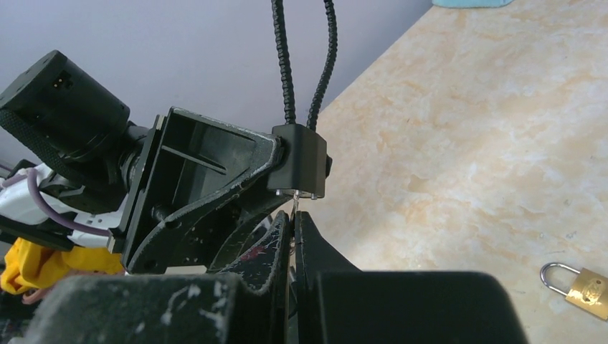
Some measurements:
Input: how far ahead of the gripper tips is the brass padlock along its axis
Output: Approximately 1.7 centimeters.
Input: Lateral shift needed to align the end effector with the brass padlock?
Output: Right: 26.8 centimeters.
